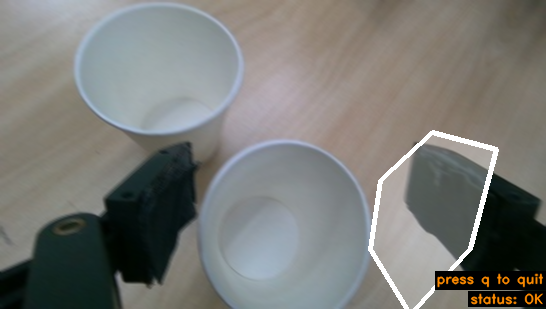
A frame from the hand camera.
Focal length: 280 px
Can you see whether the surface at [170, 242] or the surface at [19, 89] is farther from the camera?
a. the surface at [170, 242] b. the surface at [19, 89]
b
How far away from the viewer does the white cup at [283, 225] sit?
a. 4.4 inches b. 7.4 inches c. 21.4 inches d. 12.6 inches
b
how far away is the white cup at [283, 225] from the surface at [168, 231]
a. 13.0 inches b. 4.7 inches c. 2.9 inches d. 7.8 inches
b
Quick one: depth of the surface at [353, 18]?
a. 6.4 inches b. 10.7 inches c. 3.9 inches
b
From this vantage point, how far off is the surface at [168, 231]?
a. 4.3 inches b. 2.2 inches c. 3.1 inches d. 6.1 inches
c
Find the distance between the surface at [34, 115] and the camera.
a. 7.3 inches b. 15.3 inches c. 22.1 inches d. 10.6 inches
a
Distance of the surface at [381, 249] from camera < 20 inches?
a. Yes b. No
a
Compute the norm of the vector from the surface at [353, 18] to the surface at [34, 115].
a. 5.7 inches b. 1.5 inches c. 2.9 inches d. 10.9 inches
d
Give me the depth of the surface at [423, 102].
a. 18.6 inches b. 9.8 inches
b
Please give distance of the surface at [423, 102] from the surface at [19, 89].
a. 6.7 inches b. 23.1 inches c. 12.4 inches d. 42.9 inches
c
